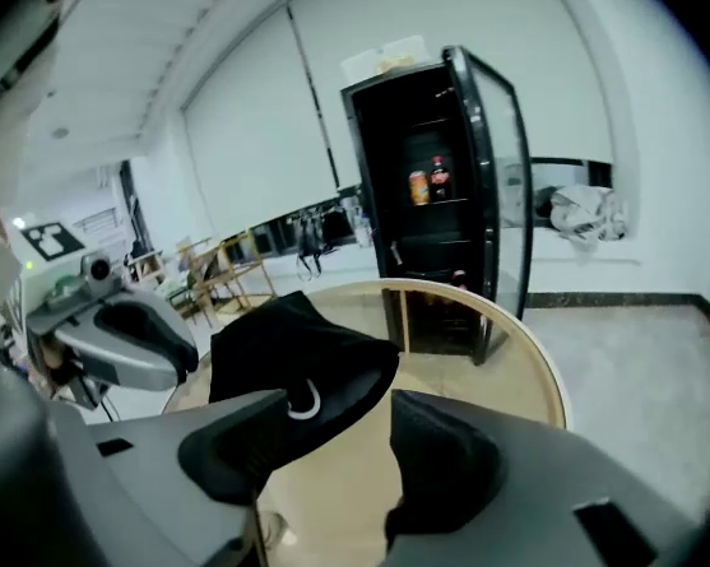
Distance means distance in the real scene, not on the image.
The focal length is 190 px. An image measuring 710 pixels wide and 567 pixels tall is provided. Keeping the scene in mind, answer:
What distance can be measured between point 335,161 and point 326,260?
674mm

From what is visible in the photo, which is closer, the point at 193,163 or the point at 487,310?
the point at 487,310

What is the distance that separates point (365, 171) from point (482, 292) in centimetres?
54.8

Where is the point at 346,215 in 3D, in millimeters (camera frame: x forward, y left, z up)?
(1367, 61, 490)

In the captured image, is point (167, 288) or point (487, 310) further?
point (167, 288)

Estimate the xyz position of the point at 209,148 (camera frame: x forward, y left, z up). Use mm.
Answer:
(1458, 1458, 1428)

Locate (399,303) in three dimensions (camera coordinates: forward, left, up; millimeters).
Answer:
(515, -121, -54)

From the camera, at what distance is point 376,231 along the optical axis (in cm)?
65.6

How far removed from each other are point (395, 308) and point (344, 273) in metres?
0.795

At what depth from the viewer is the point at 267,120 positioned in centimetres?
115.9

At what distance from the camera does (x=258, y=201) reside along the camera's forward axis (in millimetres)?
1526

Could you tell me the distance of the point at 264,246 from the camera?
71.24 inches

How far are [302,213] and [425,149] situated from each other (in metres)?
1.048

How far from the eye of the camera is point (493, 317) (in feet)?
0.956

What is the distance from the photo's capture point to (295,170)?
1.279m

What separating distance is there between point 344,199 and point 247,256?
1.568 m

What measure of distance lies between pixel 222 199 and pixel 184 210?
2.004ft

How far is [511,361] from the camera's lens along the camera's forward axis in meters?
0.230

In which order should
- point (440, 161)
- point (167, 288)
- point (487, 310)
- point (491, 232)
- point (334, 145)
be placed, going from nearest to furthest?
point (487, 310) < point (491, 232) < point (440, 161) < point (334, 145) < point (167, 288)

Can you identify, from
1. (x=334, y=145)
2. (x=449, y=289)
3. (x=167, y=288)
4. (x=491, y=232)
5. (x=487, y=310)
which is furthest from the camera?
(x=167, y=288)

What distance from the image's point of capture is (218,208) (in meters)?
1.763

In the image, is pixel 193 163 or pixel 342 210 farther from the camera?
pixel 193 163

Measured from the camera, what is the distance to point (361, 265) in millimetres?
1225
